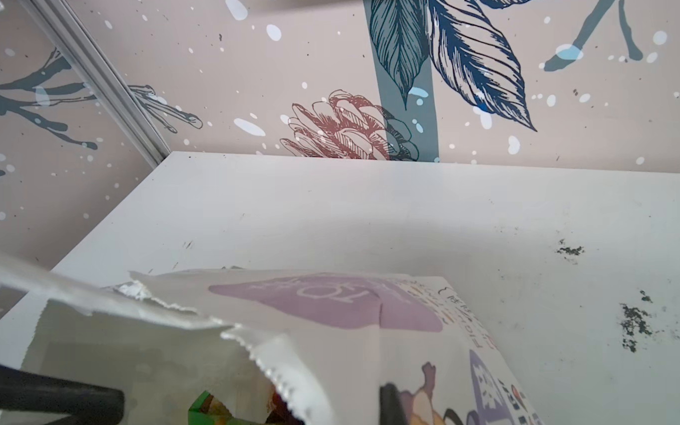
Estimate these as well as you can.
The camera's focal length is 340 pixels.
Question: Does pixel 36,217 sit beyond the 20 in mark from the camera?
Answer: Yes

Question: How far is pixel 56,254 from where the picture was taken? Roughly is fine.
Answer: Around 0.69 m

